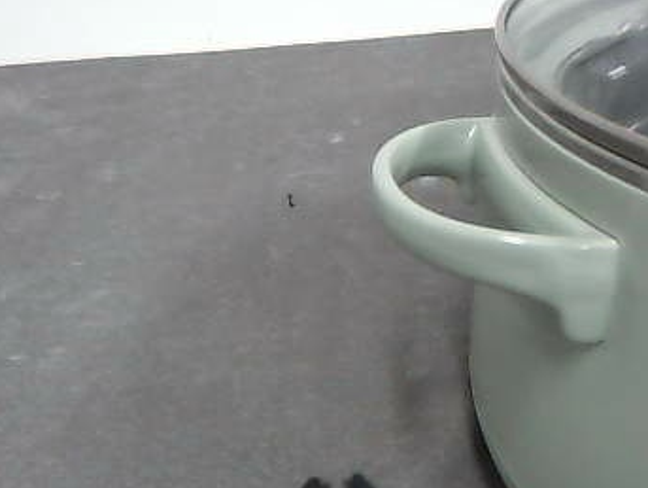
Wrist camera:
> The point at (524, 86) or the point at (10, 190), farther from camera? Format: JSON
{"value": "point at (10, 190)"}
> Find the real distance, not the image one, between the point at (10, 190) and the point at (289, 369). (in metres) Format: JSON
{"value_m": 0.263}
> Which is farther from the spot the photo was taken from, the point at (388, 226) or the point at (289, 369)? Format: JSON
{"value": "point at (289, 369)"}
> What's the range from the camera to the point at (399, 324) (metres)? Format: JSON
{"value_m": 0.371}
